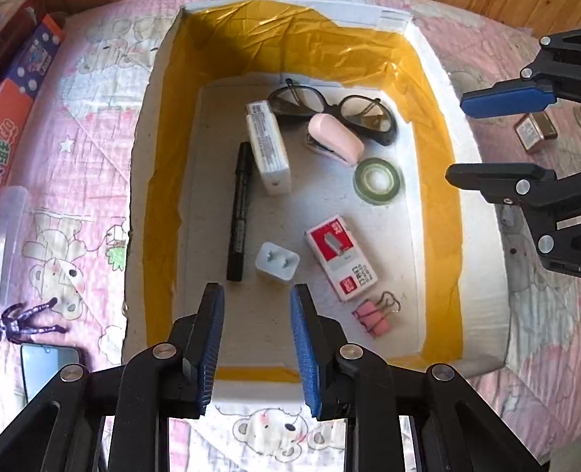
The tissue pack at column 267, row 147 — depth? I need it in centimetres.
24.5 centimetres.
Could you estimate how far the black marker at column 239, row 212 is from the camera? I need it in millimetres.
276 millimetres.
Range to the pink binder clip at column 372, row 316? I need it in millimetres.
262 millimetres.
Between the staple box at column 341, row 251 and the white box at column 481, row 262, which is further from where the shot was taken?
The staple box.
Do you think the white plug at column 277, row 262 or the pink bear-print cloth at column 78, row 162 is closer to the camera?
The white plug.
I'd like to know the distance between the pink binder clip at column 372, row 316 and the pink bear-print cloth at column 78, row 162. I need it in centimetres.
35.2 centimetres.
